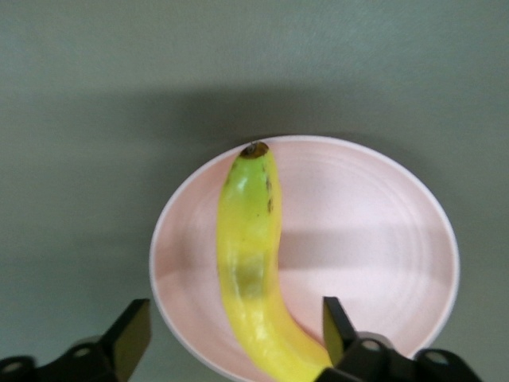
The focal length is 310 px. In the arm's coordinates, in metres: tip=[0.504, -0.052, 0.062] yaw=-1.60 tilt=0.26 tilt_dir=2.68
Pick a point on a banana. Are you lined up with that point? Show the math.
Banana: at (280, 348)
Where the gripper would land: (242, 276)
Gap right in the image: about 0.024 m
Gap up in the image: about -0.061 m
Image right, in the arm's axes = (cos(yaw), sin(yaw)) = (cos(-1.60), sin(-1.60)) = (-0.029, -1.000)
Image up, in the arm's axes = (-sin(yaw), cos(yaw)) = (1.000, -0.029)
Move = gap right * image right + gap up * image up = 0.024 * (-0.029, -1.000) + (-0.061) * (1.000, -0.029) = (-0.062, -0.022) m
New position = tip + move = (0.504, -0.052) + (-0.062, -0.022) = (0.442, -0.074) m
Distance to move = sqrt((-0.062)^2 + (-0.022)^2) = 0.066 m
Lined up (within 0.02 m)? 0.066 >= 0.02, so no
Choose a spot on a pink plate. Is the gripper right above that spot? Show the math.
Pink plate: at (368, 240)
Where the gripper would land: (242, 276)
Gap right in the image: about 0.082 m
Gap up in the image: about 0.007 m
Image right, in the arm's axes = (cos(yaw), sin(yaw)) = (cos(-1.60), sin(-1.60)) = (-0.029, -1.000)
Image up, in the arm's axes = (-sin(yaw), cos(yaw)) = (1.000, -0.029)
Move = gap right * image right + gap up * image up = 0.082 * (-0.029, -1.000) + 0.007 * (1.000, -0.029) = (0.005, -0.082) m
New position = tip + move = (0.504, -0.052) + (0.005, -0.082) = (0.509, -0.134) m
Distance to move = sqrt(0.005^2 + (-0.082)^2) = 0.082 m
Lined up (within 0.02 m)? 0.082 >= 0.02, so no
